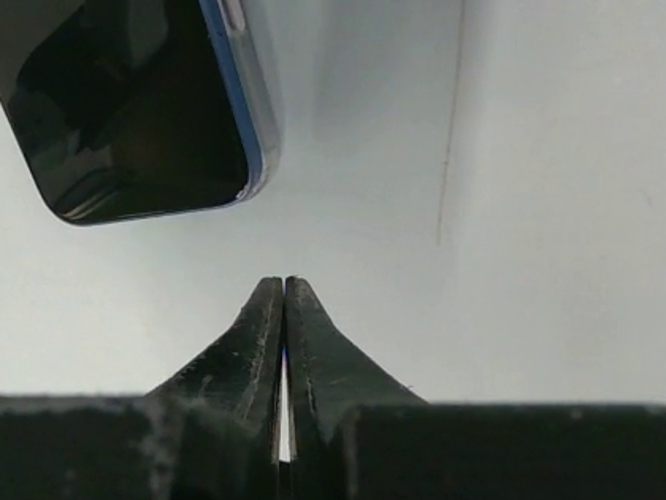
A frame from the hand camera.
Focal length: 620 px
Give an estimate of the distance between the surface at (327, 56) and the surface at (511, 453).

138 mm

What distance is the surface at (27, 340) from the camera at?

236 mm

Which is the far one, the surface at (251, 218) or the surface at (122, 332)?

The surface at (122, 332)

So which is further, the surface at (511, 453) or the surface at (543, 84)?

The surface at (543, 84)

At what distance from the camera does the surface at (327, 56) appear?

157 mm

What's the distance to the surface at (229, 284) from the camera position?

198 mm

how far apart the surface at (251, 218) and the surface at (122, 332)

74 mm

